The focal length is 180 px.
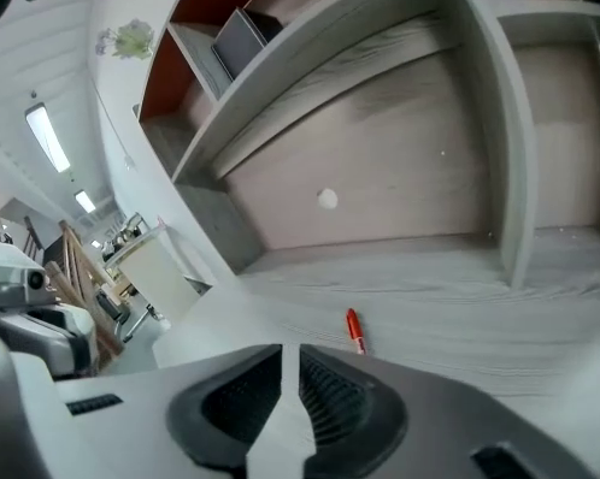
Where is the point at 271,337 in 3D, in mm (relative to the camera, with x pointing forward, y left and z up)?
(273, 46, -161)

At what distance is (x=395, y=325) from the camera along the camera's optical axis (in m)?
0.197

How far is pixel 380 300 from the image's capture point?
0.243 m

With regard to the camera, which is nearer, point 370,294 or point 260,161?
point 370,294

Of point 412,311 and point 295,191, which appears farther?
point 295,191

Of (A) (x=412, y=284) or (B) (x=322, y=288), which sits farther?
(B) (x=322, y=288)

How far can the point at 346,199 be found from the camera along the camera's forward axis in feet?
1.160

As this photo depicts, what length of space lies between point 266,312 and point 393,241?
0.287m

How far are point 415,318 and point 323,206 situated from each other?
274 mm

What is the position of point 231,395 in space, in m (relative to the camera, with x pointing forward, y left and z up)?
(0.056, 0.027, -0.062)

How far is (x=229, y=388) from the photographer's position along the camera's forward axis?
5.5 cm

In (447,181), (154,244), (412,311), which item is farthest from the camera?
(154,244)

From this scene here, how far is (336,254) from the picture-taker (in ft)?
1.327

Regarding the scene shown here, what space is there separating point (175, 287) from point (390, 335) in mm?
1064

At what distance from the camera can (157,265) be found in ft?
2.654

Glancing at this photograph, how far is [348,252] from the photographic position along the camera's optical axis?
1.273 feet

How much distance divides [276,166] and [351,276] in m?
0.283

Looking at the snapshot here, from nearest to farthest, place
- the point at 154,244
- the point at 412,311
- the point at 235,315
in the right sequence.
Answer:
1. the point at 412,311
2. the point at 235,315
3. the point at 154,244

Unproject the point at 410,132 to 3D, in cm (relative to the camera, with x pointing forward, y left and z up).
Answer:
(23.3, -16.0, 15.8)

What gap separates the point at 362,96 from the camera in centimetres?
23.8

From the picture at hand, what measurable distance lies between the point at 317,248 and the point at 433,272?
10.99 inches

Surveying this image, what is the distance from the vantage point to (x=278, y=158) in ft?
1.259

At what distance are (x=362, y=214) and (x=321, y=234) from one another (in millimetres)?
117
